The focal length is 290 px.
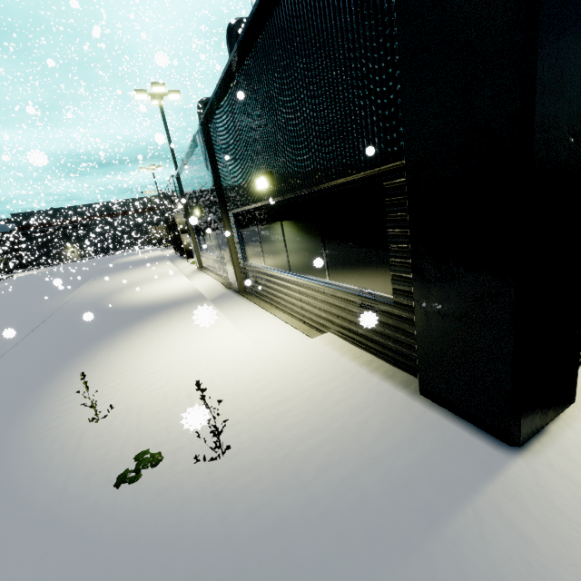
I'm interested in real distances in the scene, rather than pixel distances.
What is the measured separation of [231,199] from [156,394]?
228 inches

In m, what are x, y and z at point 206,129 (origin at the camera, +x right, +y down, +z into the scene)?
(-2.38, -4.56, 8.23)

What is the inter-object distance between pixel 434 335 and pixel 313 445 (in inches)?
61.3

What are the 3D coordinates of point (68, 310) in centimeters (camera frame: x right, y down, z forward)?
(-849, 75, 1112)

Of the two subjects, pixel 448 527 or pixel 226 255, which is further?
pixel 226 255

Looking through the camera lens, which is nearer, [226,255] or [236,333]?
[236,333]

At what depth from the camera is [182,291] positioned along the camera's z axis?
35.2 feet

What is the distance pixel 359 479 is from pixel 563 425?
1835 millimetres

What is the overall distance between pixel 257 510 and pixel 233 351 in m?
2.94

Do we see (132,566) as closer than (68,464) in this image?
Yes

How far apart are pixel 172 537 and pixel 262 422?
1231mm

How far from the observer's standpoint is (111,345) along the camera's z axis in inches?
254

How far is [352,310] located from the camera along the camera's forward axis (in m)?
4.30

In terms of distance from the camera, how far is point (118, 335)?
7.04 meters

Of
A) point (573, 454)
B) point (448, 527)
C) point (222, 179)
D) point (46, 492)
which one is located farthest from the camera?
point (222, 179)

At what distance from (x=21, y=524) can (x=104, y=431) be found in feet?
3.48

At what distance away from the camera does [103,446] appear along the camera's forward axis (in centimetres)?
325

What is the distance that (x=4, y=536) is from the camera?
2.40 meters

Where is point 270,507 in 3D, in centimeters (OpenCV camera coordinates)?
(-15, 168, 224)

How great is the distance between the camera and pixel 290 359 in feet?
14.5

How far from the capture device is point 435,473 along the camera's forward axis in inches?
89.7

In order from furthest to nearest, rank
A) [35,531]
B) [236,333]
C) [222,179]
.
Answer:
1. [222,179]
2. [236,333]
3. [35,531]

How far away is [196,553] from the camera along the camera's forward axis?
6.63 feet
